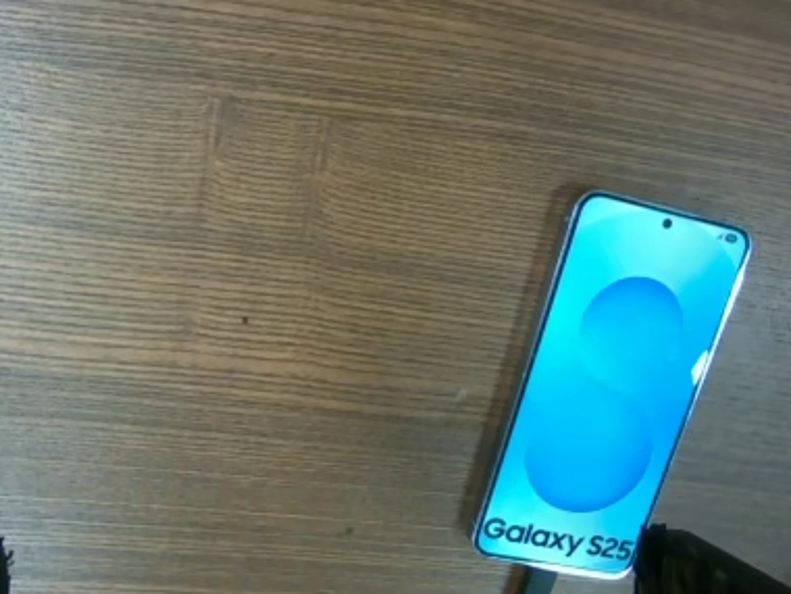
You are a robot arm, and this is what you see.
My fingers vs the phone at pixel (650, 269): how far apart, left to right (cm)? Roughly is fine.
Right by 11 cm
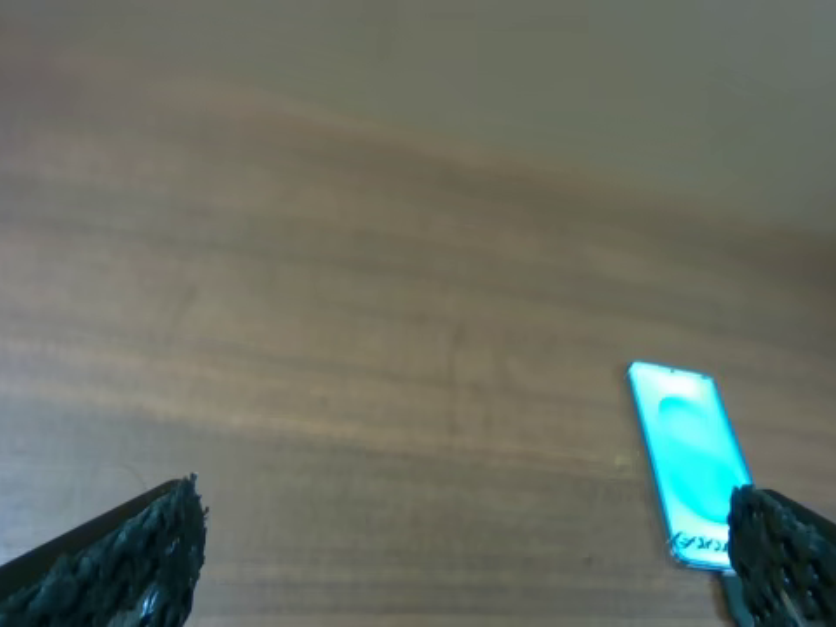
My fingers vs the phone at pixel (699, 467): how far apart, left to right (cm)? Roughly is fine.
Right by 14 cm
